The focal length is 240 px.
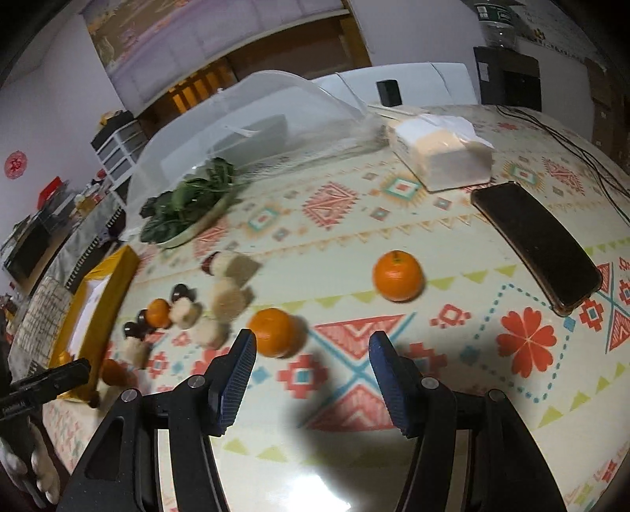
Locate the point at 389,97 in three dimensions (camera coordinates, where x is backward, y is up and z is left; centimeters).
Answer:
(-42.0, 39.2, -17.6)

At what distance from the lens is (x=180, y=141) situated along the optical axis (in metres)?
0.481

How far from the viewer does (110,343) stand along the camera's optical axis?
10.40 inches

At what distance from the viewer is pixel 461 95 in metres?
0.563

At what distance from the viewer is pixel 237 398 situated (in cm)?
8.1

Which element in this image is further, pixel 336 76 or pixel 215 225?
pixel 336 76

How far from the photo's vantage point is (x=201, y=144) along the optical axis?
1.629 feet

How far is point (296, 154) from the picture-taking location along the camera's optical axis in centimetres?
37.9

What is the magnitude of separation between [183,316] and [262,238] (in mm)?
129

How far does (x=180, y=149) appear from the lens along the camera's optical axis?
496 millimetres

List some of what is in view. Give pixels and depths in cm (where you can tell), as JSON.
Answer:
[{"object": "tissue pack", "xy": [441, 158], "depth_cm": 20.3}, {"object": "dark phone", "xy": [540, 244]}]

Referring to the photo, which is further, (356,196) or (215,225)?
(215,225)

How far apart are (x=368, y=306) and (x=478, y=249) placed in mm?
112

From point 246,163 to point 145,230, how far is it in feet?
0.713

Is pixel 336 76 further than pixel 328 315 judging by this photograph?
Yes

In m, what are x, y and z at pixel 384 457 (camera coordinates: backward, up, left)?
(-0.105, -0.108, -0.042)

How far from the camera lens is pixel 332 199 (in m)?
0.290

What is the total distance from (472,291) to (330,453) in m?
0.150
